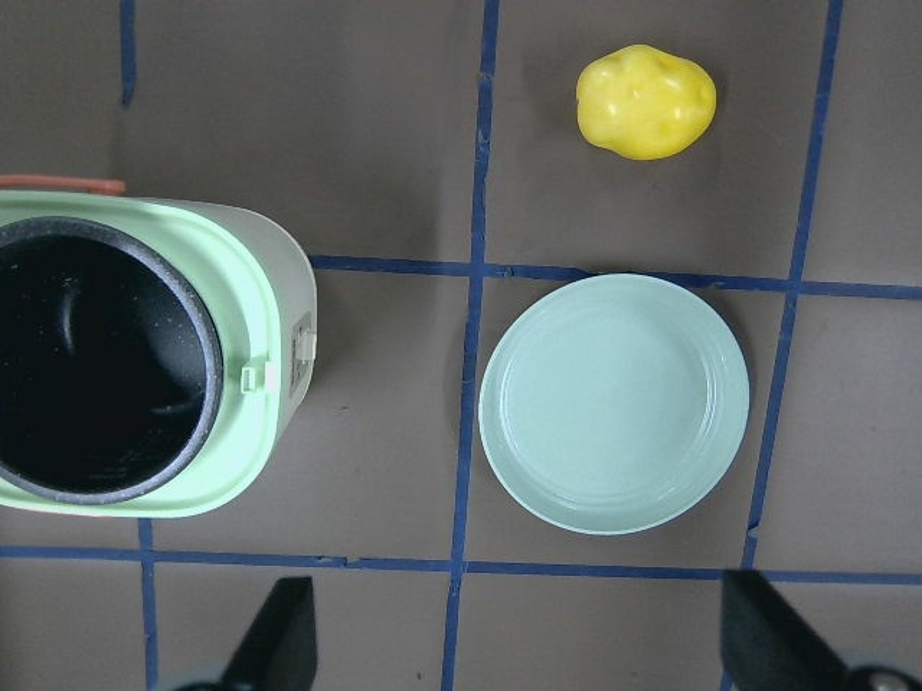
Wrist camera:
1. The cooker at pixel 272,331 — left of the gripper or not?
Yes
2. If the end effector travels 40 cm straight along where it's pointed, does it stop short of the cooker at pixel 272,331?
No
